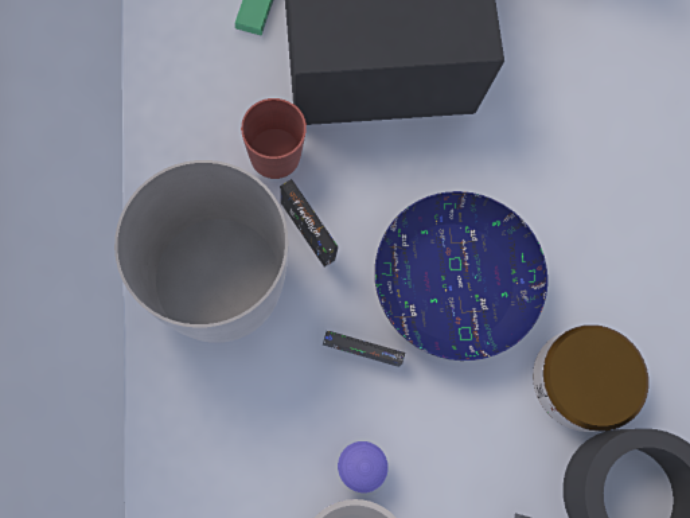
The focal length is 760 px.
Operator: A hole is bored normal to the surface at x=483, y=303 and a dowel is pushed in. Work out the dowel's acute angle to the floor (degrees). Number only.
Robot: 90
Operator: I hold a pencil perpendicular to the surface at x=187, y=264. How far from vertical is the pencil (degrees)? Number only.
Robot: 0
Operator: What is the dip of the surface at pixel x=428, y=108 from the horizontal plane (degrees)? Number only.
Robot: 90
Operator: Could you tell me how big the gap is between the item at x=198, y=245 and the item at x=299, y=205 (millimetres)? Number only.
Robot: 24
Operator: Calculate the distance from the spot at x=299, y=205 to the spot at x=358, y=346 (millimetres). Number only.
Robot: 125
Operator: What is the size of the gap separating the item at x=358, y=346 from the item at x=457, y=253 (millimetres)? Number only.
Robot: 9
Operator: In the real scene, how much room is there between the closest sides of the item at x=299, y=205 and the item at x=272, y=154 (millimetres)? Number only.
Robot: 16
